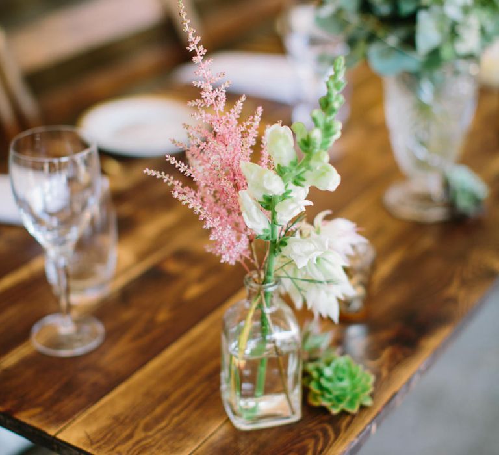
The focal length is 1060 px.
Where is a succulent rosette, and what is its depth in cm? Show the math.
Position in the image: (338, 384)
Endpoints: (305, 372), (370, 394)
Size in the image = sqrt((370 - 305)^2 + (394 - 372)^2) = 69 px
Real size ≈ 5.8 cm
Depth = focal length * real size / size in the image = 1060 * 5.8 / 69 = 89.1 cm
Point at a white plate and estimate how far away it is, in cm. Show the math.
Position in the image: (138, 125)
Endpoints: (79, 126), (193, 121)
Size in the image = sqrt((193 - 79)^2 + (126 - 121)^2) = 114 px
Real size ≈ 14.3 cm
Depth = focal length * real size / size in the image = 1060 * 14.3 / 114 = 133.0 cm
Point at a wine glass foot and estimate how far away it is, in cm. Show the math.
Position in the image: (67, 335)
Endpoints: (31, 337), (104, 333)
Size in the image = sqrt((104 - 31)^2 + (337 - 333)^2) = 73 px
Real size ≈ 6.6 cm
Depth = focal length * real size / size in the image = 1060 * 6.6 / 73 = 95.8 cm
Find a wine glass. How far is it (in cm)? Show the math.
Position in the image: (58, 221)
Endpoints: (50, 126), (69, 356)
Size in the image = sqrt((69 - 50)^2 + (356 - 126)^2) = 231 px
Real size ≈ 20.2 cm
Depth = focal length * real size / size in the image = 1060 * 20.2 / 231 = 92.7 cm
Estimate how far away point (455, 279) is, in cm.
105.1
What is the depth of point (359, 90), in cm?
148.9
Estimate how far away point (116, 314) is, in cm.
99.1
